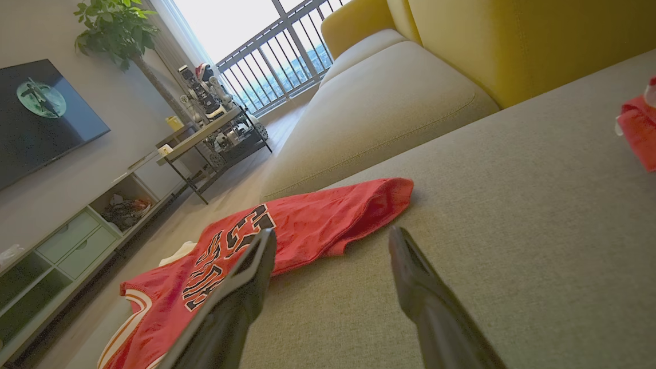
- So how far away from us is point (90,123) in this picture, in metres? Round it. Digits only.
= 2.14
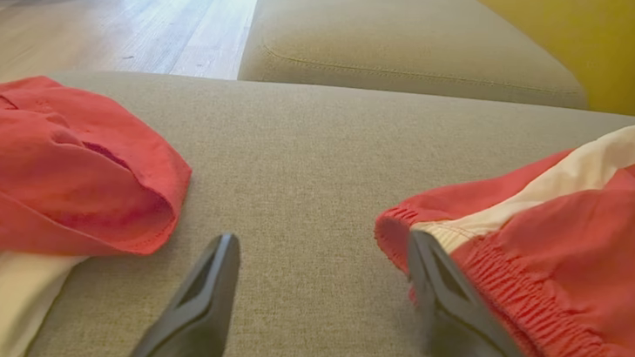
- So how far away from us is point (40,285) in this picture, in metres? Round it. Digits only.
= 0.18
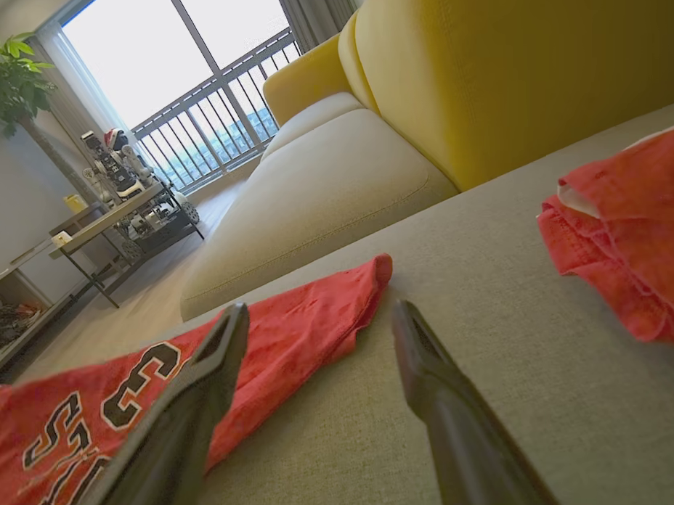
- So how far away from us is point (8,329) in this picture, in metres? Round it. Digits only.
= 1.80
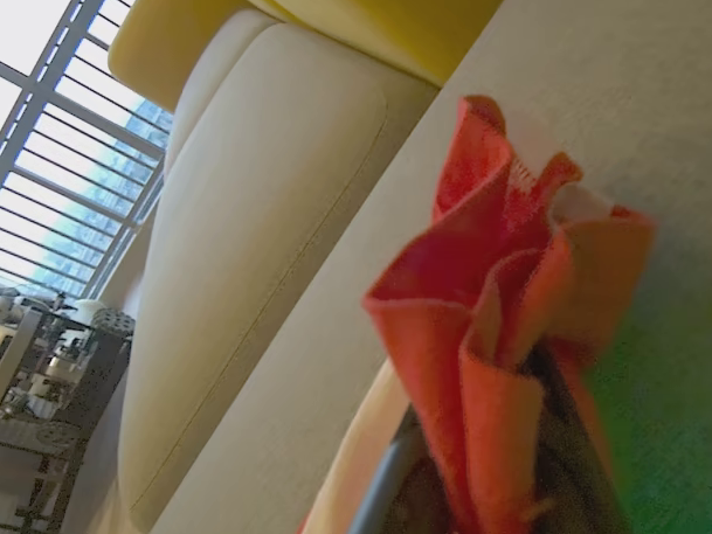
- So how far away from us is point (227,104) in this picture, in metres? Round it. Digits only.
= 1.17
